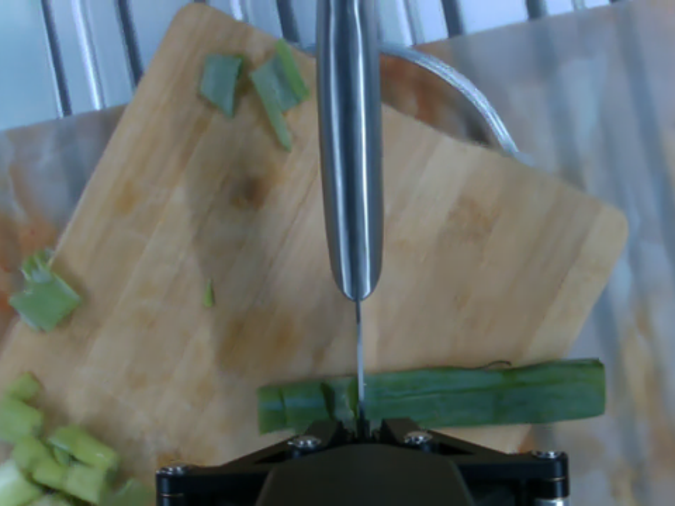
Next, the distance between pixel <121, 87> and pixel <11, 255>.
A: 16.6 cm
B: 10.1 cm
C: 6.1 cm
D: 3.7 cm
Answer: B
Next, the distance between pixel <498, 30> and pixel <100, 180>.
A: 95.4 cm
B: 20.5 cm
C: 44.2 cm
D: 205.8 cm
Answer: B
Next, the distance between pixel <194, 86> and pixel <466, 260>.
A: 7.8 cm
B: 15.2 cm
Answer: B
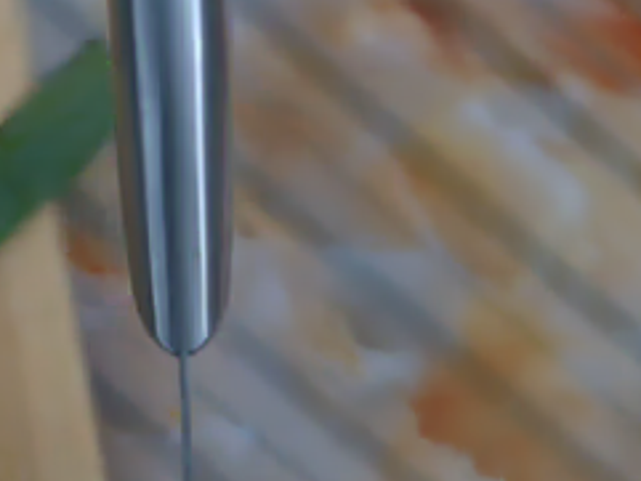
Next, the distance between pixel <41, 235> and pixel <269, 187>.
A: 7.2 cm
B: 46.1 cm
C: 24.9 cm
D: 13.4 cm
Answer: A
Next, the distance between pixel <429, 229> and pixel <211, 413>.
A: 17.9 cm
B: 2.2 cm
C: 8.9 cm
D: 4.4 cm
Answer: C
Next, the distance between pixel <477, 261> and pixel <416, 346>.
A: 0.7 cm
B: 0.3 cm
C: 3.3 cm
D: 1.5 cm
Answer: C
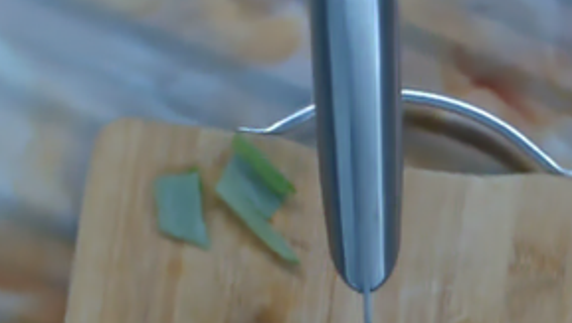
Next, the distance between pixel <10, 248> and pixel <210, 167>.
A: 17.3 cm
B: 8.5 cm
Answer: B
Next, the distance between pixel <173, 68> and pixel <450, 312>.
A: 14.2 cm
B: 29.5 cm
Answer: A
Next, the distance between pixel <513, 14> and pixel <107, 220>.
A: 17.4 cm
B: 5.9 cm
C: 10.2 cm
Answer: A
